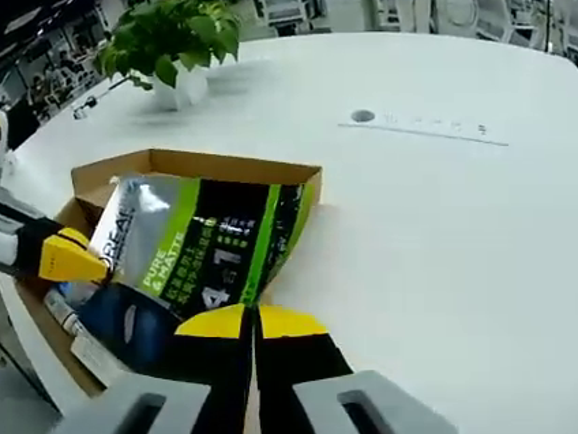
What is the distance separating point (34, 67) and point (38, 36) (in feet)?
2.442

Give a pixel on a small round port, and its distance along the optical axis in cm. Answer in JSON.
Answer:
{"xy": [361, 115], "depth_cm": 46.3}

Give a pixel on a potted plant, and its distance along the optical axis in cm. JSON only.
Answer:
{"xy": [171, 41], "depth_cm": 50.2}

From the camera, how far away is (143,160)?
1.386 ft

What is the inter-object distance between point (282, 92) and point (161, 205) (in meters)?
0.502

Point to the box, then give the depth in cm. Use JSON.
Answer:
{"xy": [209, 168], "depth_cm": 38.5}

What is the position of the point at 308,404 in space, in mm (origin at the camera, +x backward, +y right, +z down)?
(-56, 6, 43)

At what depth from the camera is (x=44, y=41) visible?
3535mm

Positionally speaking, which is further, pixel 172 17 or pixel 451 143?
pixel 172 17

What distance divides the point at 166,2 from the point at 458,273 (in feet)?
2.286

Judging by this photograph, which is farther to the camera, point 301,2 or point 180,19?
point 301,2

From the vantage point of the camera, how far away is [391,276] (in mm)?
269

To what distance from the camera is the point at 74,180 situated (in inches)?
12.41

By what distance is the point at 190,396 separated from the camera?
55 millimetres

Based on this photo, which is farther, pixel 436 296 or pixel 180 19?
pixel 180 19

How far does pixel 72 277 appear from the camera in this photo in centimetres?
14.6

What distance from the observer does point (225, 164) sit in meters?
0.370

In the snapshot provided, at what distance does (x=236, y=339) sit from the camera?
0.084m

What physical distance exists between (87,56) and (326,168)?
6.184 metres

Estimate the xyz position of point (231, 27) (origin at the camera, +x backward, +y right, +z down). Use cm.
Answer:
(-58.3, -13.1, -46.0)

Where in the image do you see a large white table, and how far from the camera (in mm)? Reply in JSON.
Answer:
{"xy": [468, 225], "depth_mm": 281}
